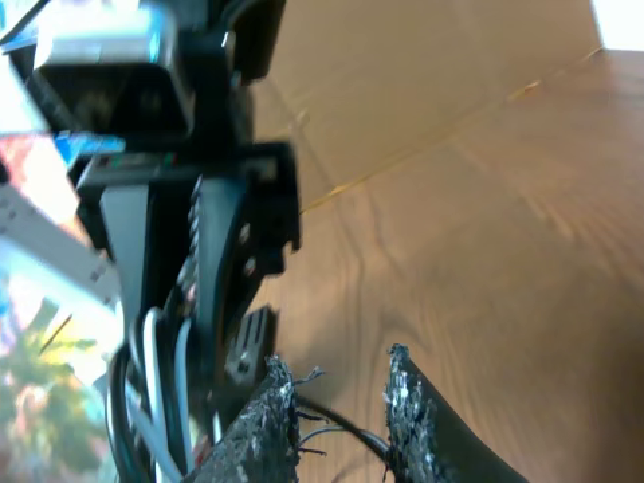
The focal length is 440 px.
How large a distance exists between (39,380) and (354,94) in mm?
1149

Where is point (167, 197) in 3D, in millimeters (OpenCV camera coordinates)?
(-64, -18, 180)

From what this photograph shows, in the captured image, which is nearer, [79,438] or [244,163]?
[244,163]

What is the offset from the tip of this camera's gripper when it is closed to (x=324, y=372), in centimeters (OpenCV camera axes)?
(0.1, 11.6, 40.7)

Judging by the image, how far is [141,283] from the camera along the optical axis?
159 millimetres

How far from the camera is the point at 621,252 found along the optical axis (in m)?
0.41

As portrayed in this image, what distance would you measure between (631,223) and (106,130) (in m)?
0.48

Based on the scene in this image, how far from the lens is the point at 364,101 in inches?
34.98

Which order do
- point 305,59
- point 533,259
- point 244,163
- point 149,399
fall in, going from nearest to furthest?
point 149,399, point 244,163, point 533,259, point 305,59

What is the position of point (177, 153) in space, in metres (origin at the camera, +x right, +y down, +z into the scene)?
(-0.063, -0.038, 0.189)

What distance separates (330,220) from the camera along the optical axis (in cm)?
86.6

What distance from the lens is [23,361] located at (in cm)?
119.0

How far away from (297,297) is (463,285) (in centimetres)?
27.8

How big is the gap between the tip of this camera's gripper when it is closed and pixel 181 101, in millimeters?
112

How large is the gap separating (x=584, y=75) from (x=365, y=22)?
41.6 cm

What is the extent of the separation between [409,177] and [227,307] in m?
0.71

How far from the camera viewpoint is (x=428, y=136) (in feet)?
3.01

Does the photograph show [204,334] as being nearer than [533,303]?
Yes

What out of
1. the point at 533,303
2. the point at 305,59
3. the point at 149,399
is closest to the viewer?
the point at 149,399

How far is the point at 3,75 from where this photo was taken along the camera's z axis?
0.25 meters

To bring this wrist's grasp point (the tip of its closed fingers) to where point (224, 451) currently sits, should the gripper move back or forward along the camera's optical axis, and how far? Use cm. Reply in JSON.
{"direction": "back", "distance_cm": 3.2}

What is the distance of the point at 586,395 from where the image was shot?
1.038 feet

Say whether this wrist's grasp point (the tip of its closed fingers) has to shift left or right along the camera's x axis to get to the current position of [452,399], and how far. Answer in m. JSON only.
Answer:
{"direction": "right", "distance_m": 0.113}

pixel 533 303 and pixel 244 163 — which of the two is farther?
pixel 533 303

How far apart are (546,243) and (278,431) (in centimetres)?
47.1

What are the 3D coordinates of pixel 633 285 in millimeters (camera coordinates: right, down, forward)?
(271, 38, 371)

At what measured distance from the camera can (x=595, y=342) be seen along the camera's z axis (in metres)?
0.35
